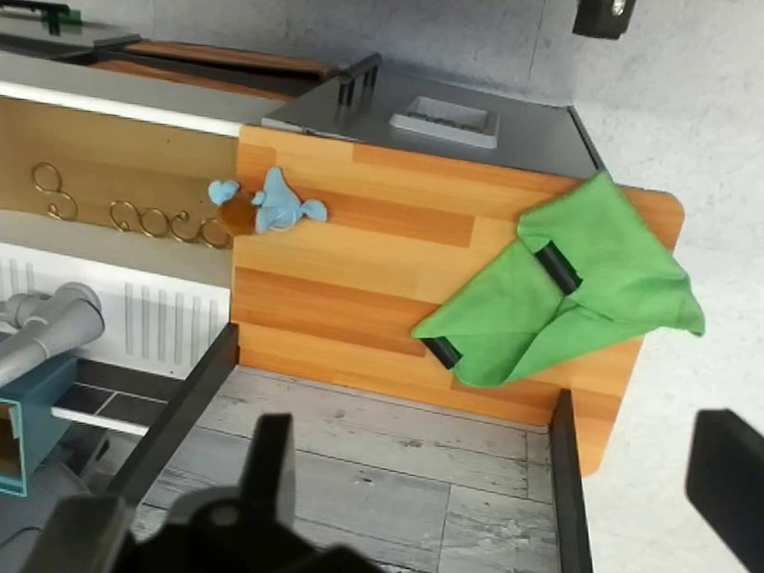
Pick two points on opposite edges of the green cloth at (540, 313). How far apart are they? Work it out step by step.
True size ≈ 21.5 cm
Opposite edges: (445, 365), (664, 246)
Apparent size = √((664 − 445)² + (365 − 246)²) = 249 px
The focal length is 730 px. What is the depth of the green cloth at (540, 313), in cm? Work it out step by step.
Depth = focal length × true size ÷ apparent size = 730 × 21.5 ÷ 249 = 63.0 cm
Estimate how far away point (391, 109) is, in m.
0.803
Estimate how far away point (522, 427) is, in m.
0.731
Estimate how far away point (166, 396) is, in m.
0.763
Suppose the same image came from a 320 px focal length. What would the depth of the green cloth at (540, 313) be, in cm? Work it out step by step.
Depth = focal length × true size ÷ apparent size = 320 × 21.5 ÷ 249 = 27.6 cm
